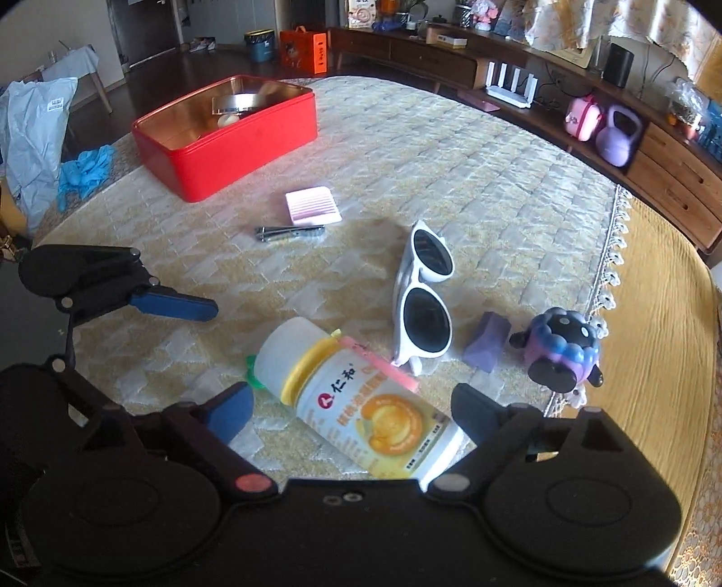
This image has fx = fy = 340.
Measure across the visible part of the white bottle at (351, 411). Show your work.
Physical size ≈ 4.1 cm
Endpoints: (329, 442), (380, 371)
Size in pixels = √((380 − 329)² + (442 − 371)²) = 87 px
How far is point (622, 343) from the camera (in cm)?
20.7
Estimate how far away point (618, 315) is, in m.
0.222
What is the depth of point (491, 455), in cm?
6.6
